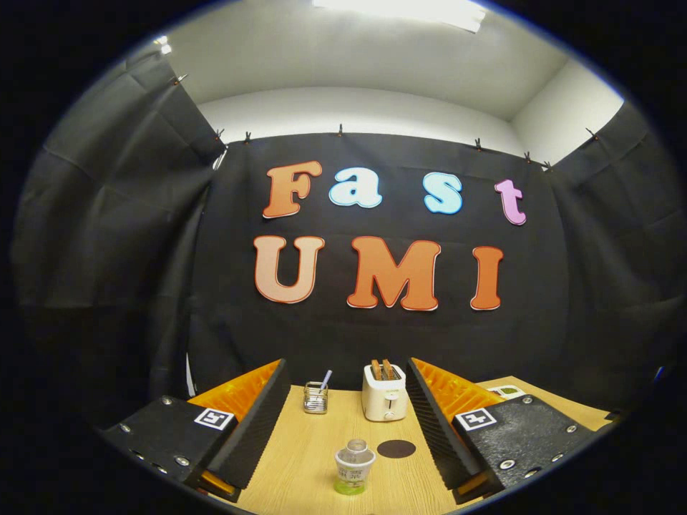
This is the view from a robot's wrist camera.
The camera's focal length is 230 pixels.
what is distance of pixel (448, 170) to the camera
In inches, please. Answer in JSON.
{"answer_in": 40.2}
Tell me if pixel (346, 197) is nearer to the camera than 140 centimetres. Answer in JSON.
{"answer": true}
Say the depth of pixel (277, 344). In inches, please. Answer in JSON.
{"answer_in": 33.0}
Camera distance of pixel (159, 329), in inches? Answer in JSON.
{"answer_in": 26.1}
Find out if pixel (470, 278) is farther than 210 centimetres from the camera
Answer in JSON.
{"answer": false}
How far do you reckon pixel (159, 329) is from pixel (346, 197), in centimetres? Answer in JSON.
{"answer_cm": 101.3}
